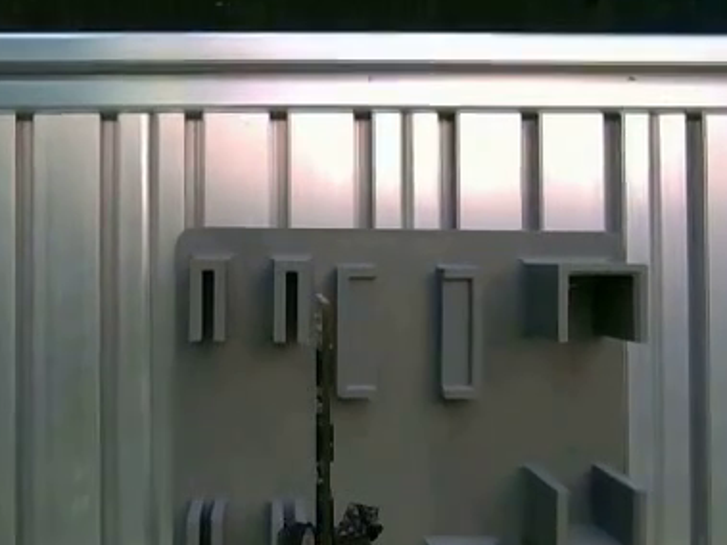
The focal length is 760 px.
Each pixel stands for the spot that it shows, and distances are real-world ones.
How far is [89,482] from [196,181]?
0.148m

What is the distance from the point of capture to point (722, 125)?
381 millimetres

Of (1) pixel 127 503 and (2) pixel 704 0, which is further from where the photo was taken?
(2) pixel 704 0

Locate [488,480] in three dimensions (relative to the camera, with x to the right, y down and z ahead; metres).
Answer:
(0.056, 0.095, 0.361)

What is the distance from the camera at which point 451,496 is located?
1.178 ft

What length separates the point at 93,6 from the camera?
1.099 metres

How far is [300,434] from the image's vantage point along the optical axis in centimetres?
34.9

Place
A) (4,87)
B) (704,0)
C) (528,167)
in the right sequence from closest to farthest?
(4,87)
(528,167)
(704,0)

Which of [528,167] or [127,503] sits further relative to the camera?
[528,167]

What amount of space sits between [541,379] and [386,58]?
165 mm

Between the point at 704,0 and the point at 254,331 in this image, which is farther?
the point at 704,0

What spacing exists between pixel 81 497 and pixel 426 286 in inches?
7.34

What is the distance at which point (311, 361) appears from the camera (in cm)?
34.8

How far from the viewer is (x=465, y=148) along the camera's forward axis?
363 mm

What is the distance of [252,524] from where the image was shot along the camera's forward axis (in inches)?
13.65

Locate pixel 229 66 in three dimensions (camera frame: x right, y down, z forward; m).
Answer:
(-0.063, -0.096, 0.347)

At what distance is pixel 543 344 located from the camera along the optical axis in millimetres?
364

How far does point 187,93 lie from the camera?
0.345 meters

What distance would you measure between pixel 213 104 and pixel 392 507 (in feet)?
0.665

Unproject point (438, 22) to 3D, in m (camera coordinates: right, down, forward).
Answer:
(0.113, -0.386, 1.174)

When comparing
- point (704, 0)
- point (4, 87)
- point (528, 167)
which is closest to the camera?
point (4, 87)

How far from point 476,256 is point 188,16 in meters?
0.909

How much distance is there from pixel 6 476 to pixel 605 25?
3.725ft
